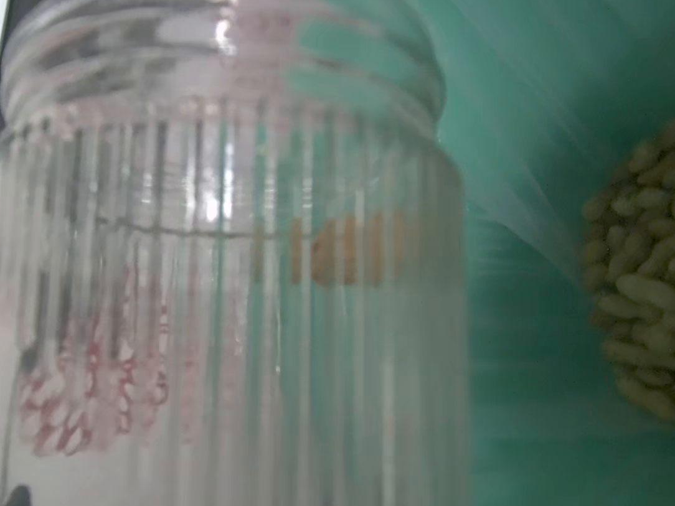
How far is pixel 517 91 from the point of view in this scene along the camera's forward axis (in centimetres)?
22.0

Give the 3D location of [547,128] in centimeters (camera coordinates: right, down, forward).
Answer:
(9.4, -5.6, 24.2)

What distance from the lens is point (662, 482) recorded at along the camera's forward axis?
0.210 m

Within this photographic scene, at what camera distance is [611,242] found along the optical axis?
288 mm

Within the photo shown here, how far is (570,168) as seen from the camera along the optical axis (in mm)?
266

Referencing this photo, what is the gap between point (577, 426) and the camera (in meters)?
0.228

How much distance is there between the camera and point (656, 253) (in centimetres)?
27.6

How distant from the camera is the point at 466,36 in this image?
7.73 inches

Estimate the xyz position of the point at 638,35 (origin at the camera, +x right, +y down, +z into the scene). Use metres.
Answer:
(0.112, -0.080, 0.211)

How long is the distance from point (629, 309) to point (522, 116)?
125 mm

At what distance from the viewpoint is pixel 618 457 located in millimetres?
216

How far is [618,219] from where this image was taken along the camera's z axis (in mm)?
289

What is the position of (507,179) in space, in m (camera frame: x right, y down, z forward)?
(0.080, -0.035, 0.250)
